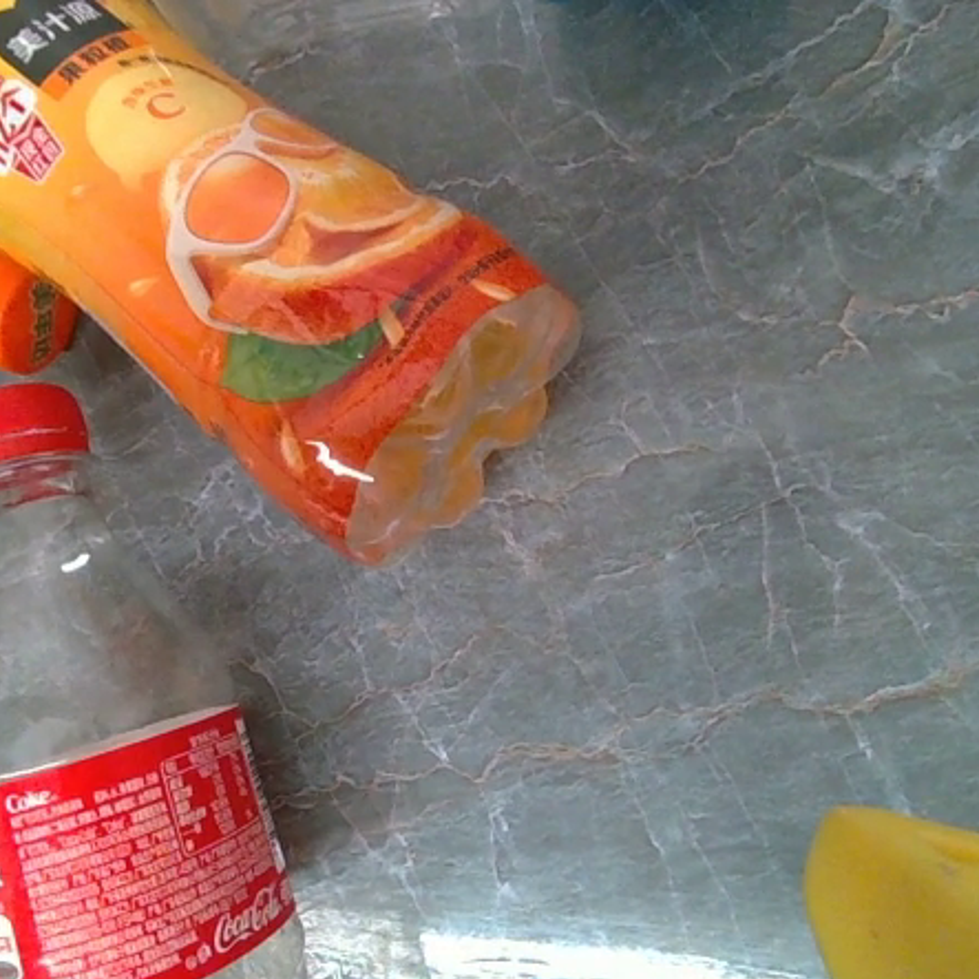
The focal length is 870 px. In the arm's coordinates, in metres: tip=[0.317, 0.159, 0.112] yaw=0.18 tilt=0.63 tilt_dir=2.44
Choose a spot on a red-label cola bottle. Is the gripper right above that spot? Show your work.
Red-label cola bottle: pixel (111, 865)
Going straight down, the gripper lands at: (567, 699)
Offset right in the picture: about -0.071 m
Offset up in the picture: about -0.026 m
Picture right, in the arm's axes = (cos(yaw), sin(yaw)) = (cos(0.18), sin(0.18)) = (0.984, 0.179)
Picture up, in the arm's axes = (-sin(yaw), cos(yaw)) = (-0.179, 0.984)
Move = offset right * picture right + offset up * picture up = -0.071 * (0.984, 0.179) + (-0.026) * (-0.179, 0.984) = (-0.065, -0.038) m
Target = tip + move = (0.317, 0.159) + (-0.065, -0.038) = (0.252, 0.121) m
Distance to move = sqrt((-0.065)^2 + (-0.038)^2) = 0.075 m
Lined up (within 0.02 m)? 0.075 >= 0.02, so no
